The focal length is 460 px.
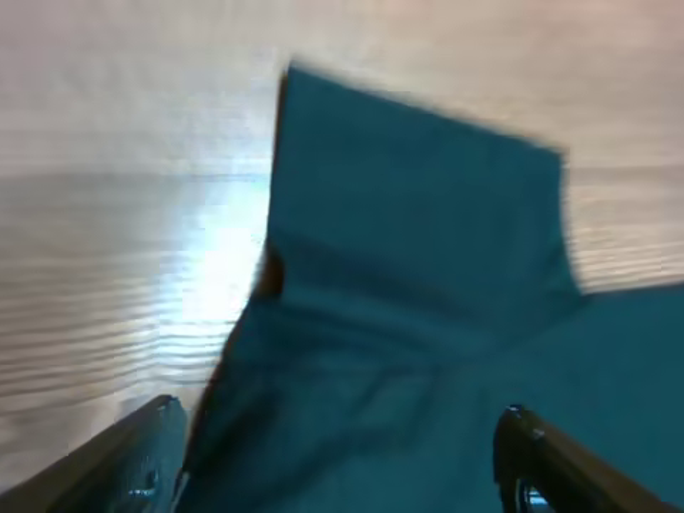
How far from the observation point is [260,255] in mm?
202

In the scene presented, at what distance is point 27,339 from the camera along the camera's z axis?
0.169 metres

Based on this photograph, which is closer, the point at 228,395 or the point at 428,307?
the point at 228,395

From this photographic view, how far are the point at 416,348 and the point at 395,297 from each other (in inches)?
1.07

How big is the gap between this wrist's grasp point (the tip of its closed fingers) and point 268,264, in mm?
116

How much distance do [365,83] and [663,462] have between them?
11.03 inches

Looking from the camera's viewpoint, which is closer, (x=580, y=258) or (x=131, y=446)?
(x=131, y=446)

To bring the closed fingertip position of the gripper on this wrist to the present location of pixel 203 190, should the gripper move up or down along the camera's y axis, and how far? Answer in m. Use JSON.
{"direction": "up", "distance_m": 0.062}

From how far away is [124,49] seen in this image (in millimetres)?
190

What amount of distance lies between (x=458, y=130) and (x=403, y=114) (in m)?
0.032

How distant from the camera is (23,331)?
16.8 cm

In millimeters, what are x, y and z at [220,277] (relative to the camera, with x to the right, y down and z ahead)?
(-51, 9, 195)

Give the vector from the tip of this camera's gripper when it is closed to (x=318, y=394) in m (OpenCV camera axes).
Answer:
(-0.010, 0.027, 0.110)

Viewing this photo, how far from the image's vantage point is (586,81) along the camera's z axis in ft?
0.925

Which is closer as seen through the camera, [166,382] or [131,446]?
[131,446]

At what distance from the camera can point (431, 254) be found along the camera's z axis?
0.762ft

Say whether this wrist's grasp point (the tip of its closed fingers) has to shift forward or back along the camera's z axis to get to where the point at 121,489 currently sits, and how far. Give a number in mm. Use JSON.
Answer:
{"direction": "back", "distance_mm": 25}

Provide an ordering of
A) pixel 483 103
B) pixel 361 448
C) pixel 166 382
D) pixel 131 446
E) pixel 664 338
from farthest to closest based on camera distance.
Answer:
pixel 664 338, pixel 483 103, pixel 361 448, pixel 166 382, pixel 131 446

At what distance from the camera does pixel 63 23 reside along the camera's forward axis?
0.600ft

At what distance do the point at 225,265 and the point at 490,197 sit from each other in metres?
0.144

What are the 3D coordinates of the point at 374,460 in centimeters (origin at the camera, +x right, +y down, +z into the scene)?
(1.5, 9.4, 21.1)

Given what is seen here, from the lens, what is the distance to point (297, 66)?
21.6 centimetres

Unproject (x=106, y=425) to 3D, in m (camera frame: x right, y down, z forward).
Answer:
(-0.090, 0.064, 0.175)

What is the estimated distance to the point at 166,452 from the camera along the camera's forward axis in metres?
0.086

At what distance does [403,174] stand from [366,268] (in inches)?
2.04

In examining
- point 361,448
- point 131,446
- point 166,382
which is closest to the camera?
point 131,446

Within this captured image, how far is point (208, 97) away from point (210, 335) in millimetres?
102
